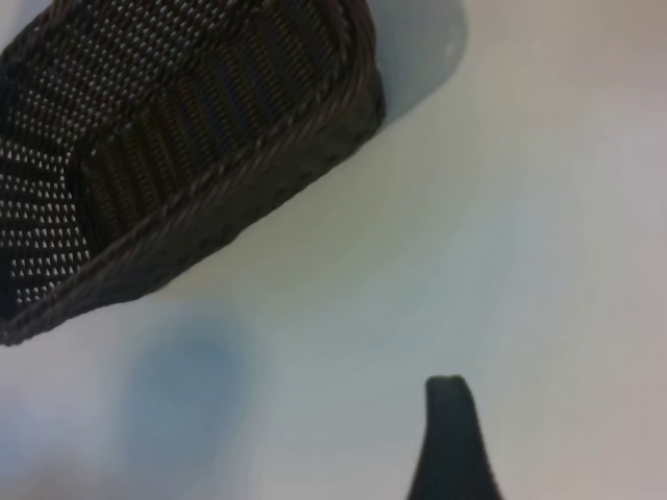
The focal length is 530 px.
how far away is the basket at (x=199, y=146) from the camera in this shot
In mm, please. Roughly is fine. Around 411 mm.
What's the length of the vector from the spot at (x=106, y=438) to the basket at (x=199, y=146) (mm)? Roughly is fine. Around 226 mm.
Ranking the spot at (x=285, y=439) and the spot at (x=217, y=258) by distance from the camera, which comes out farther? The spot at (x=217, y=258).
Estimate how far from the lens the spot at (x=168, y=466) is. In mm, please. Roughly is fine. Around 361 mm.
Less than 600 mm from the camera: is that where the spot at (x=219, y=131) is? Yes.
Distance between the spot at (x=318, y=272) and the spot at (x=219, y=131) please
In mm, please. Roughly is fine. Around 139 mm.
What distance is there between the spot at (x=217, y=258) and the spot at (x=168, y=466) (mm)? Roughly is fine. Around 145 mm.
